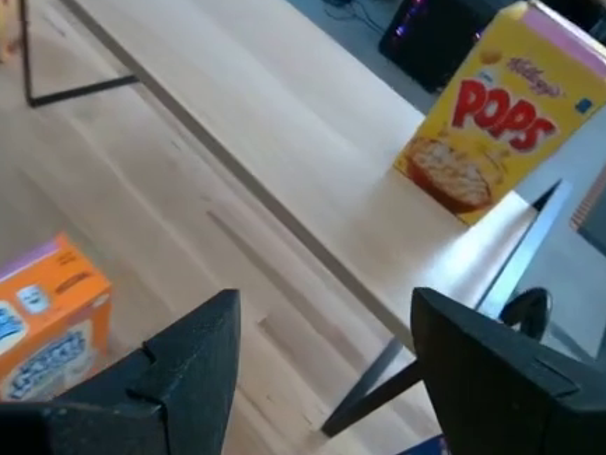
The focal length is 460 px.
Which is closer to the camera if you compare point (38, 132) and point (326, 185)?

The closer one is point (326, 185).

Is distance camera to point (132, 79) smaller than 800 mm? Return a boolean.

True

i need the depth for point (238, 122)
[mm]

It's about 295 mm away.

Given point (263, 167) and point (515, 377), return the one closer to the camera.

Point (515, 377) is in front.

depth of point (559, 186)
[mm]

Roughly 346 mm.

